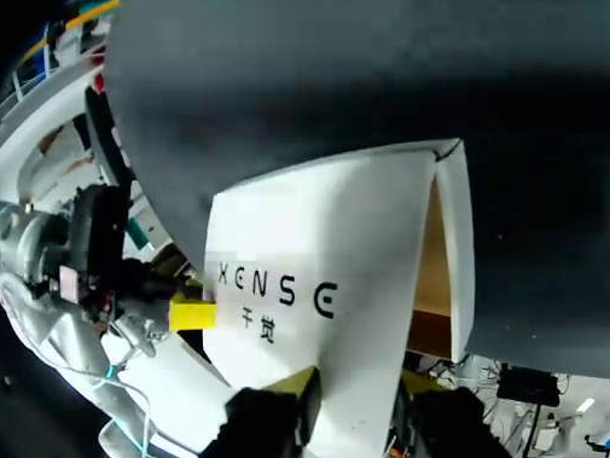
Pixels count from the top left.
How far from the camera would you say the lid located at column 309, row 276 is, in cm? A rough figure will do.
11 cm
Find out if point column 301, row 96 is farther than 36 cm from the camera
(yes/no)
No
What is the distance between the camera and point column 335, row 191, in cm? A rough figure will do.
11 cm
